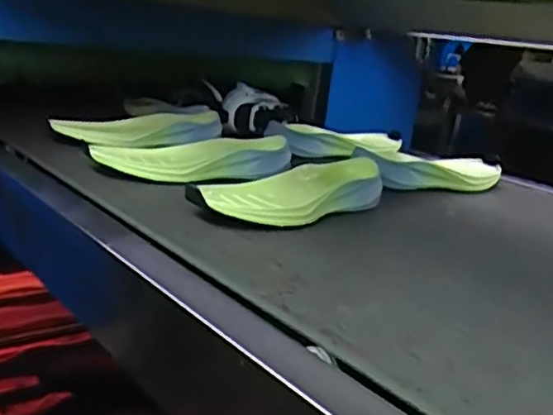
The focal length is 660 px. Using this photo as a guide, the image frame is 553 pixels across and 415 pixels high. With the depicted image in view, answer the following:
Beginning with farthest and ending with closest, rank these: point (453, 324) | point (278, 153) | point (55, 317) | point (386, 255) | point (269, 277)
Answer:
point (55, 317) > point (278, 153) > point (386, 255) > point (269, 277) > point (453, 324)

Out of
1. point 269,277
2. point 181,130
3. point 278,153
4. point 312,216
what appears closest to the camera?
point 269,277

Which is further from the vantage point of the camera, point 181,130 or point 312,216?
point 181,130

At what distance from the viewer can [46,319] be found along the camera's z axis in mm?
1429

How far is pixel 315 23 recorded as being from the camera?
50.41 inches

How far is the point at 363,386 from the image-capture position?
1.297 ft

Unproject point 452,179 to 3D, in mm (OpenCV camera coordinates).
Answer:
(267, -42, 1003)

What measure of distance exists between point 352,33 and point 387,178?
0.59 meters

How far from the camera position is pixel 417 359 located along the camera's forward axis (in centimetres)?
44.0

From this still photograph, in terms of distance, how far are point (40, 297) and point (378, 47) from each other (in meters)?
0.96

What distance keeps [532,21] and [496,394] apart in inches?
63.59

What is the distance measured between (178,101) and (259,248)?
735mm

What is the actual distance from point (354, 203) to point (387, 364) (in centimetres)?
38.3

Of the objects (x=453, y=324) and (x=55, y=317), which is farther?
(x=55, y=317)

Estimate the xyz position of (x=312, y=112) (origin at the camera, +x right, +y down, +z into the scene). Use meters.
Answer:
(0.080, -0.216, 1.492)

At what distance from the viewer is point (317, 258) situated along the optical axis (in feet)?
2.08

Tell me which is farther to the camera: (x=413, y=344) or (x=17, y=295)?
(x=17, y=295)

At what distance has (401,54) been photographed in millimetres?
1572

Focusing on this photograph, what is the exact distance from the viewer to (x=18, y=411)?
47.16 inches

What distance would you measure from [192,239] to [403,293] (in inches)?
8.37

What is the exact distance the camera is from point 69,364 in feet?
3.79

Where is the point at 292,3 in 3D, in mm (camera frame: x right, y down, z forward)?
(27, -355, 1149)

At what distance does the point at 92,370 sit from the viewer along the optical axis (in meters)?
1.11
